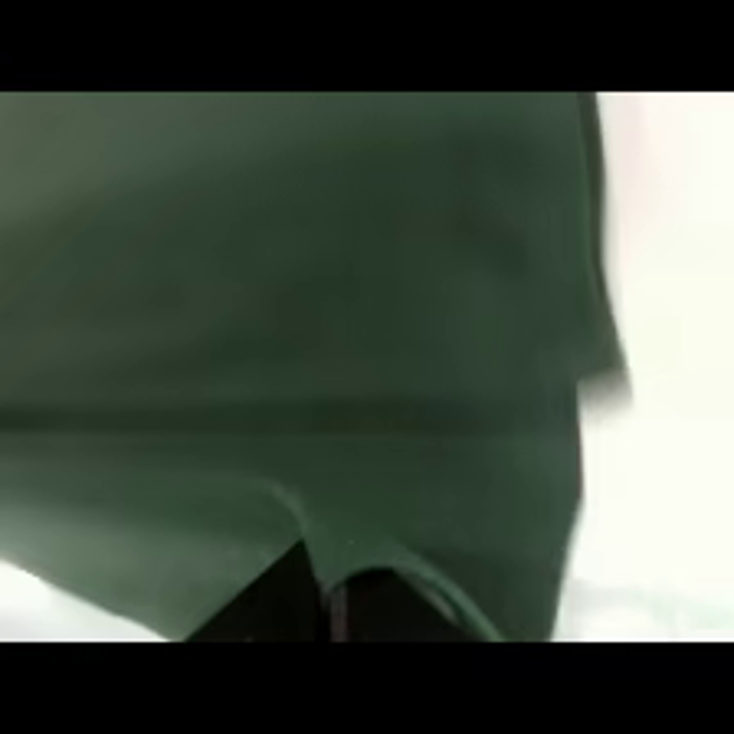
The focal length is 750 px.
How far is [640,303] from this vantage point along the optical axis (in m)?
0.198

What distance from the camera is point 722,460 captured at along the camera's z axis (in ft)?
0.647

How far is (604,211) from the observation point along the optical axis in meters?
0.196

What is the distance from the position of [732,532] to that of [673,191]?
0.300ft

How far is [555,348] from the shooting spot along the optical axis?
0.219 meters

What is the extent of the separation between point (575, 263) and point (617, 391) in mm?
38

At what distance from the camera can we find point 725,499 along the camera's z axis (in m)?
0.200

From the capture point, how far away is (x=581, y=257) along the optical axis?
20.5 cm

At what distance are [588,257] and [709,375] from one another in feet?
0.143

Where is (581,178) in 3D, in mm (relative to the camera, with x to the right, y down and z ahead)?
(69, -60, 197)

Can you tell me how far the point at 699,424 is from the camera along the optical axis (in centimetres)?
19.9

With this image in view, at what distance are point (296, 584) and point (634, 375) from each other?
0.369 feet

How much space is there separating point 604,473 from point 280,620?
0.123 m

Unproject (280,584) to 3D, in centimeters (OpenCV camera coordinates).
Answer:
(-0.8, 3.7, 15.7)

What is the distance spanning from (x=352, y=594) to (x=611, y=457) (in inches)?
4.02

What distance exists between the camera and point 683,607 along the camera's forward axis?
218 mm

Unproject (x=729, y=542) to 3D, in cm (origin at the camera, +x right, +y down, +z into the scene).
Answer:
(11.1, 3.6, 20.4)

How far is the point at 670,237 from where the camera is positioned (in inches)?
7.44
